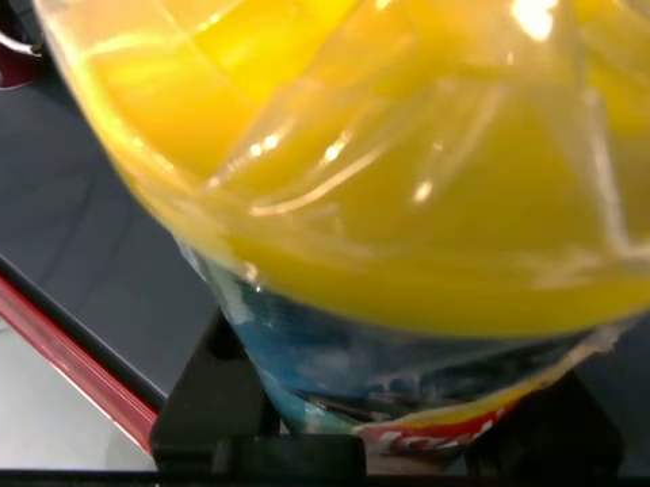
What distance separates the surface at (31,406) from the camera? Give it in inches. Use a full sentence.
The surface at (31,406) has a depth from the camera of 44.4in.
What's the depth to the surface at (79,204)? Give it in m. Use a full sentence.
Seen from the camera, the surface at (79,204) lies at a depth of 0.344m.
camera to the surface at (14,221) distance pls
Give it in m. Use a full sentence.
From where the picture was taken, the surface at (14,221) is about 0.335m away.
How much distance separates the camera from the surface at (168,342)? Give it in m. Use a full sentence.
The range from the camera to the surface at (168,342) is 0.270m.
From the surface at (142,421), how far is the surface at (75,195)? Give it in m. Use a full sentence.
The straight-line distance between the surface at (142,421) and the surface at (75,195) is 0.196m.
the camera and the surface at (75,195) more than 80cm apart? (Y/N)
N.
